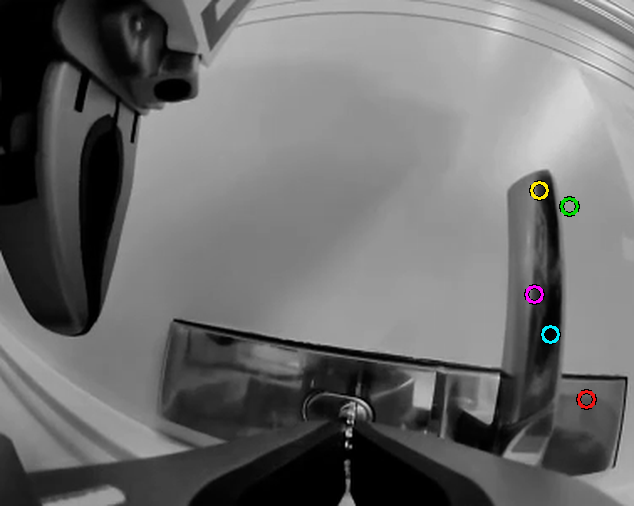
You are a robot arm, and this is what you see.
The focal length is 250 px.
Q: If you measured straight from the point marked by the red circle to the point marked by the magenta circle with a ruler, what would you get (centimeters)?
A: 12.5 cm.
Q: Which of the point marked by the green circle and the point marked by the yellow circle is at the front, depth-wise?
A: The point marked by the yellow circle.
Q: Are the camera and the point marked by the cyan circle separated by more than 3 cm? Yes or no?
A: Yes.
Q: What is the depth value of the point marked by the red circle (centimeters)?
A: 9.1 cm.
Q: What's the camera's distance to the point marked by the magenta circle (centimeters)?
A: 7.1 cm.
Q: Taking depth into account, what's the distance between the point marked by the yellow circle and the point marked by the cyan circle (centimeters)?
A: 6.0 cm.
